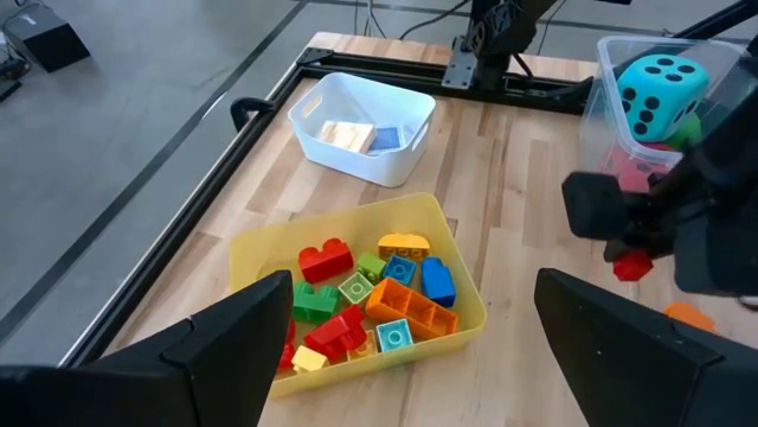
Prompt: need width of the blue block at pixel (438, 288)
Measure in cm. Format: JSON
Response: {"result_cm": 3.5}

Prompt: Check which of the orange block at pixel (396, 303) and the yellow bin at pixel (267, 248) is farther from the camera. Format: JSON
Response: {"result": "yellow bin"}

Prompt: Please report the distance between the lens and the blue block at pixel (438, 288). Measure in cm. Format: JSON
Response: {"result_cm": 43.7}

